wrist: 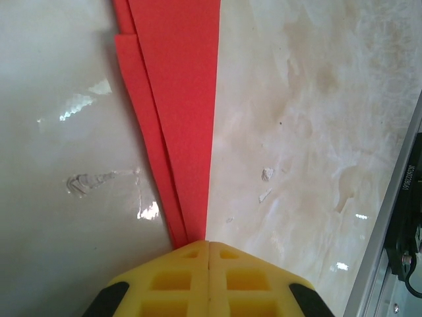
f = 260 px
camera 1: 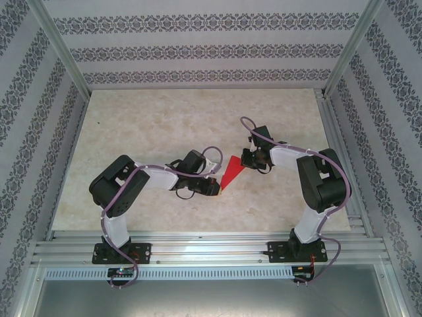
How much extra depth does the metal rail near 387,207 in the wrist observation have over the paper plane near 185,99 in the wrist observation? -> 0.182 m.
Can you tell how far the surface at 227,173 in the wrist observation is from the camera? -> 0.106 m.
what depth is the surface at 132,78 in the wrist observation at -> 0.074 m.
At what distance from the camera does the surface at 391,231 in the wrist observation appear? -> 0.267 m.
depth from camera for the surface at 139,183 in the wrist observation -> 0.080 m.
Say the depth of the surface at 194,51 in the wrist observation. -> 0.084 m.
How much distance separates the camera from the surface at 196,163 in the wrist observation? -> 0.088 m.
